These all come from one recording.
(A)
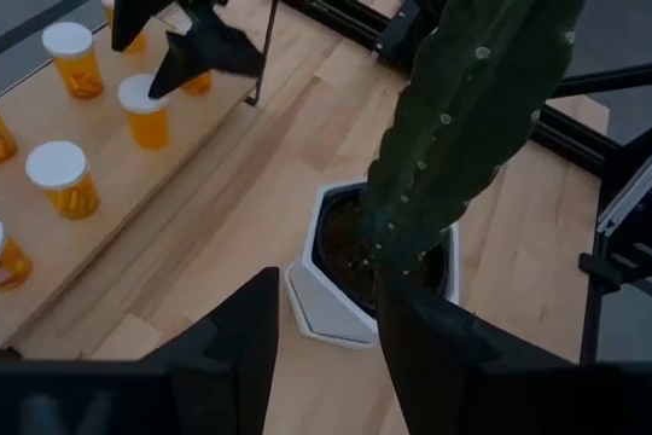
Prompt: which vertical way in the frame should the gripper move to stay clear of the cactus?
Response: down

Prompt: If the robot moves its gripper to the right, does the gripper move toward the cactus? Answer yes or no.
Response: yes

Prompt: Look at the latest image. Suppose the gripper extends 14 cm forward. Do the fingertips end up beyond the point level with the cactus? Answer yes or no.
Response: yes

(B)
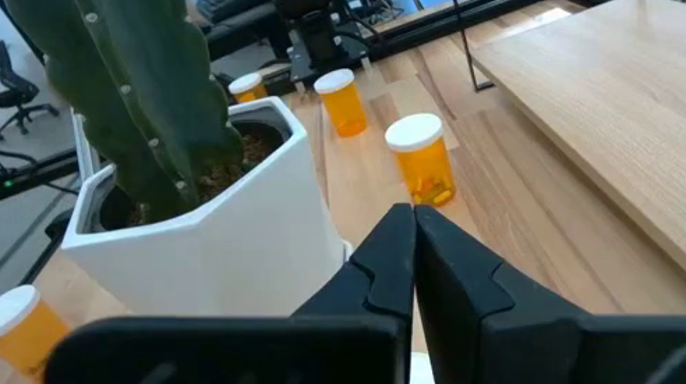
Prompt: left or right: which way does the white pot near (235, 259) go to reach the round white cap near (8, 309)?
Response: left

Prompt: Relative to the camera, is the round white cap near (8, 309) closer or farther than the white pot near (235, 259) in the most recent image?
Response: farther

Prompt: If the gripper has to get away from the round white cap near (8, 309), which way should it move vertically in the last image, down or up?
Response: up

